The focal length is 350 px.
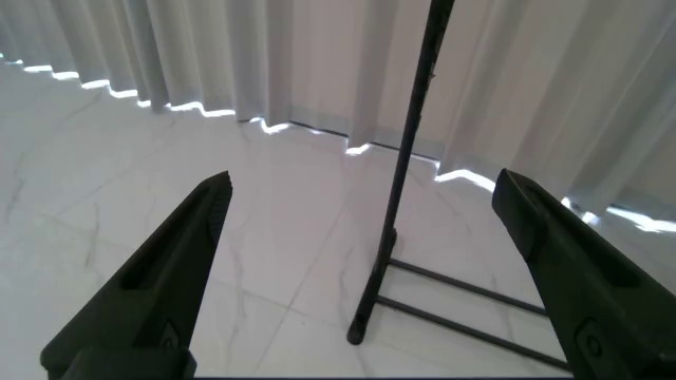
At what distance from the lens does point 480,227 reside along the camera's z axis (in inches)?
47.49

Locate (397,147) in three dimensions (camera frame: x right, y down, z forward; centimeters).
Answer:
(26.7, -19.5, 149.7)

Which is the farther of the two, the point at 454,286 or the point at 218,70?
the point at 218,70

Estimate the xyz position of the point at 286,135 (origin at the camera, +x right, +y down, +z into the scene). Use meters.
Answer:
(-0.227, -0.258, 1.569)

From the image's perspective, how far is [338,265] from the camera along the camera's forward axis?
3.365ft

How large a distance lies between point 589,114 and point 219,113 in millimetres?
1506

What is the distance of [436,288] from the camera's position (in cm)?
98.8

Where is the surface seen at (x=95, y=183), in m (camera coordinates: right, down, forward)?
(-0.865, -0.032, 1.220)

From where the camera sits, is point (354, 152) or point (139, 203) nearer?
point (139, 203)

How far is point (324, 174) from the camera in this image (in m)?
1.37

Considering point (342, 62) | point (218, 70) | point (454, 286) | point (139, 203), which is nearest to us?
point (454, 286)

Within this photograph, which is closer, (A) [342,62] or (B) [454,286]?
(B) [454,286]

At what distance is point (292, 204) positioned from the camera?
47.88 inches

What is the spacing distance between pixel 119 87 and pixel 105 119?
296 mm

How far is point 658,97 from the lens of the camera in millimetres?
1056

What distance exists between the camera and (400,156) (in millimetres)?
683

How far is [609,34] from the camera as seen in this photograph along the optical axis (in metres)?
1.04

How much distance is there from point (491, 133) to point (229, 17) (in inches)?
44.44

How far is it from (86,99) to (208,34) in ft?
2.48

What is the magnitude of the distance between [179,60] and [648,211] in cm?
204.7

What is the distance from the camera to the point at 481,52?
1152 mm

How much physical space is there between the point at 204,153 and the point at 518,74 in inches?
48.09

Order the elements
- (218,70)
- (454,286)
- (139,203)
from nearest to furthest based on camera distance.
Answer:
1. (454,286)
2. (139,203)
3. (218,70)
